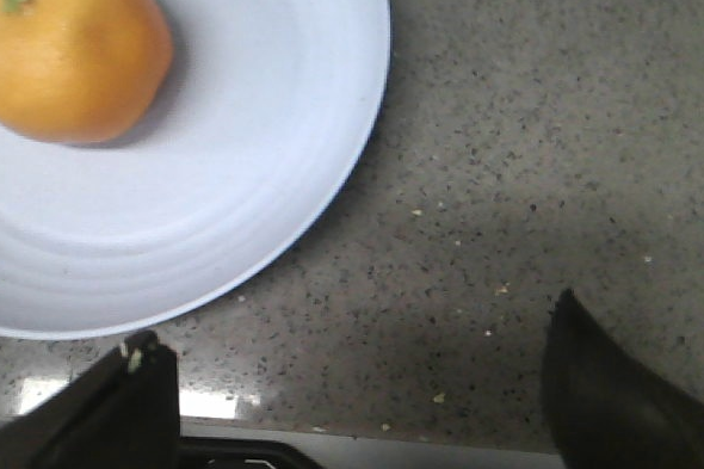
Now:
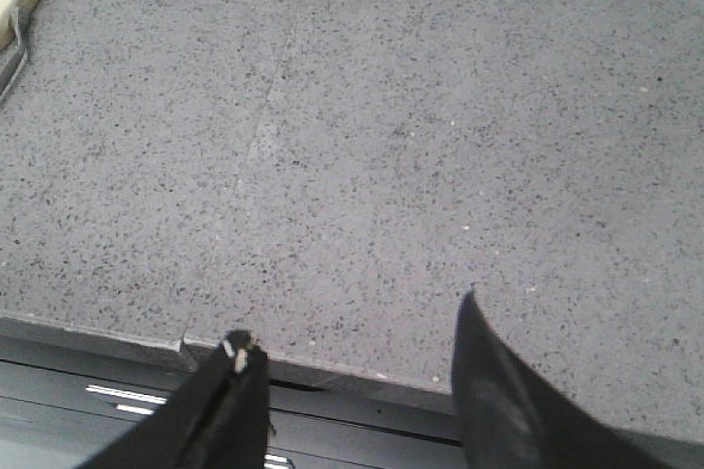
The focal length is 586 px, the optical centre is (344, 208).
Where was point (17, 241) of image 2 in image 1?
out of view
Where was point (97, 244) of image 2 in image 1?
out of view
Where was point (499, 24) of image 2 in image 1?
out of view
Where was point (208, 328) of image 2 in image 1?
hidden
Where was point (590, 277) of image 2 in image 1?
[576, 265]
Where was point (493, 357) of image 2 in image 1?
on the gripper
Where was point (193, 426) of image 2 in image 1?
on the gripper
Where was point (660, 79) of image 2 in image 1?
out of view
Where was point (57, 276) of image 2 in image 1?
out of view
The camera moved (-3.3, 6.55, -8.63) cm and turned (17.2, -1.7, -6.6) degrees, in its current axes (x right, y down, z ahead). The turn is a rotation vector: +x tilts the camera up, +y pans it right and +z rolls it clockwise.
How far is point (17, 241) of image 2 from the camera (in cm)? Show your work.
In image 1: out of view, so can't triangulate
Estimated depth ≈ 30.8 cm
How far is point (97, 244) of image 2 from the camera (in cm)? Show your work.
In image 1: out of view, so can't triangulate
Estimated depth ≈ 30.7 cm
